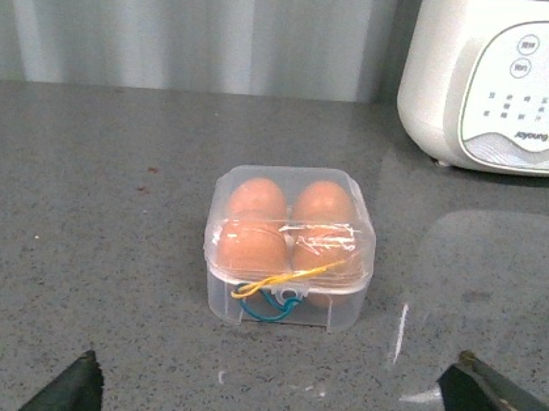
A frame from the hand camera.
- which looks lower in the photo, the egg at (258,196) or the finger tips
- The finger tips
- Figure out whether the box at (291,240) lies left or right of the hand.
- Right
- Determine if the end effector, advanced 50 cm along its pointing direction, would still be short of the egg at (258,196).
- Nope
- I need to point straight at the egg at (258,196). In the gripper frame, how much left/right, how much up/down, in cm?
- Right 1.4 cm, down 6.4 cm
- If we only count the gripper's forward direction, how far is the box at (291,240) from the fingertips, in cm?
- About 19.8 cm
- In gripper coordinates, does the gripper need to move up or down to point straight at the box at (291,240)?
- Down
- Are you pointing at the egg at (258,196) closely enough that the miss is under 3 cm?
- Nope
